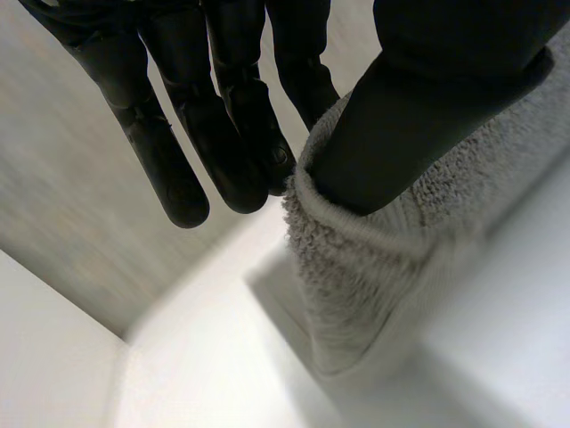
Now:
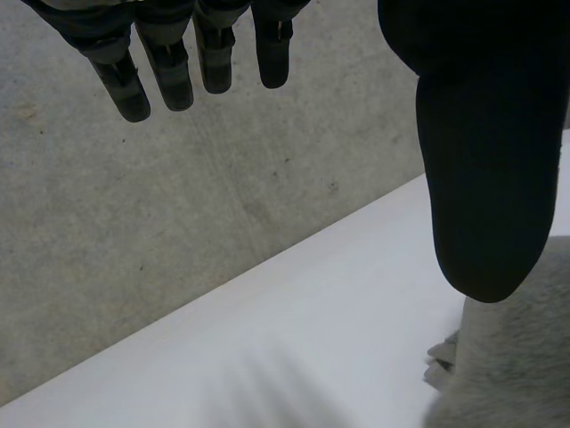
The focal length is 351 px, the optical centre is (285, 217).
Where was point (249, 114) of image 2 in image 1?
out of view
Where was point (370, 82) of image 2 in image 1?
out of view
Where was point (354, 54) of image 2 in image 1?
out of view
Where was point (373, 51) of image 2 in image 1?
out of view
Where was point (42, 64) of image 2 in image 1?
out of view
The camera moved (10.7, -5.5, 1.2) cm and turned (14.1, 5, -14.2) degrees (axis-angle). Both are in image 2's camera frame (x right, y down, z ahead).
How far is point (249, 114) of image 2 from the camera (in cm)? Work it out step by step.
In image 1: out of view, so can't triangulate
Depth by eye ≈ 69.2 cm
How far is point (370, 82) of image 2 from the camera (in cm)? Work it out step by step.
In image 1: out of view, so can't triangulate
Depth by eye ≈ 79.3 cm
